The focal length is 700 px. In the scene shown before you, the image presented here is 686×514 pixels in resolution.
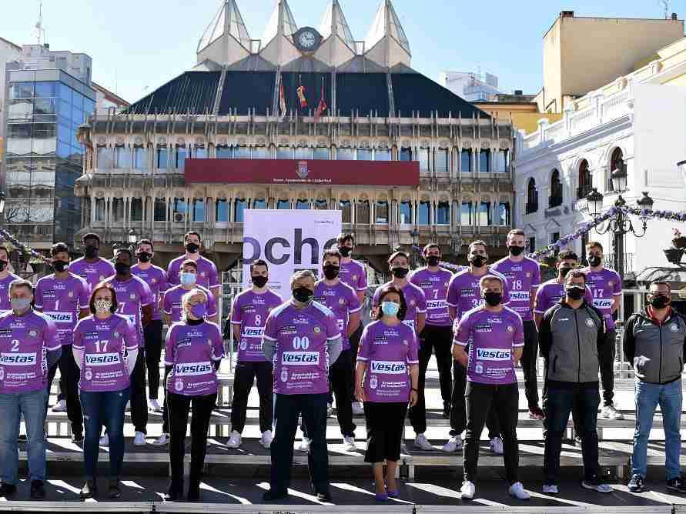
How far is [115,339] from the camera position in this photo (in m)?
7.44

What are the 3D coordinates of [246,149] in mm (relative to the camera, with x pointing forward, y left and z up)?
(46790, 6452, 7198)

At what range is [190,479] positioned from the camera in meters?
7.32

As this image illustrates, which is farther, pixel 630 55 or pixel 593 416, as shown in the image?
pixel 630 55

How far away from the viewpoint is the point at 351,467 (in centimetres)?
838

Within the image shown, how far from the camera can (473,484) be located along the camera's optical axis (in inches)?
293

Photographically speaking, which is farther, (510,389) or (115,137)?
(115,137)

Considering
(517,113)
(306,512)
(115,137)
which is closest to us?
(306,512)

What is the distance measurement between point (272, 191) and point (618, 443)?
38.2 meters

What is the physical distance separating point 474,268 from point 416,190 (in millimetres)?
38226

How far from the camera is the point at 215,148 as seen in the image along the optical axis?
153 feet

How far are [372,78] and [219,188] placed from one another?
15798mm

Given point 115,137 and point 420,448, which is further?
point 115,137

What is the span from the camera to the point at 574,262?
30.9 ft

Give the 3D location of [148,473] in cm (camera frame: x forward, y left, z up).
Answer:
(840, 235, -261)

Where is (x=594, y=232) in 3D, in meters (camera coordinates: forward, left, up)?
(34.18, -12.20, 1.18)

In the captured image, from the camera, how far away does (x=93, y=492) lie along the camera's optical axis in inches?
291

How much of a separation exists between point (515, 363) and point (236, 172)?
39004mm

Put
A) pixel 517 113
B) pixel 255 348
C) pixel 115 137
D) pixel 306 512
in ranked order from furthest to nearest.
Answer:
pixel 517 113
pixel 115 137
pixel 255 348
pixel 306 512

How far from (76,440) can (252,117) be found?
3964cm

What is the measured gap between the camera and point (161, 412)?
1001cm

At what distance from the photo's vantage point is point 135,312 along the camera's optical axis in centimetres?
900

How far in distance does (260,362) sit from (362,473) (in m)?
1.82
